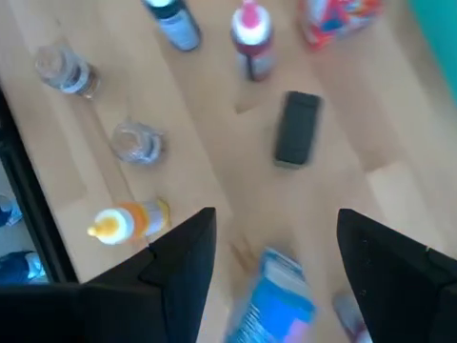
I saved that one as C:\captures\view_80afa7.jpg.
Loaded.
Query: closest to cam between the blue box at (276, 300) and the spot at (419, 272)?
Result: the spot at (419, 272)
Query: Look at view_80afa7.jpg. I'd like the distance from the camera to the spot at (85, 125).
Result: 35.9 cm
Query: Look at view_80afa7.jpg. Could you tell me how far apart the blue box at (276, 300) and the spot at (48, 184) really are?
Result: 29.5 cm
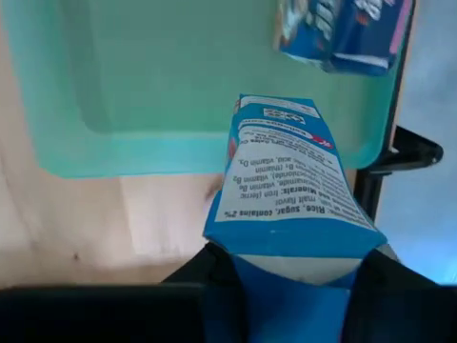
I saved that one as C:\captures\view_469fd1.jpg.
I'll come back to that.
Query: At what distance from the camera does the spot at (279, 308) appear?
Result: 6.9 cm
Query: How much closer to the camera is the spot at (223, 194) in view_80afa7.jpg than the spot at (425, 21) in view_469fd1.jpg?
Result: 73.6 cm
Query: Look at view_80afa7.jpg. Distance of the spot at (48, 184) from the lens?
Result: 36.3 cm
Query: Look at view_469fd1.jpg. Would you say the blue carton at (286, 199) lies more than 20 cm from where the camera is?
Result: nope
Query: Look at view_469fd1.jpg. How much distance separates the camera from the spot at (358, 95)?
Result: 27.5 cm
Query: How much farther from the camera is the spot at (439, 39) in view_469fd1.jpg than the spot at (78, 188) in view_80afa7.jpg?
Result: 74.5 cm
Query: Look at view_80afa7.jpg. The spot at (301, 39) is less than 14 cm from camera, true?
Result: nope
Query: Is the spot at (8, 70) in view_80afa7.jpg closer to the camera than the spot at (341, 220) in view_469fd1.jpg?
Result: nope
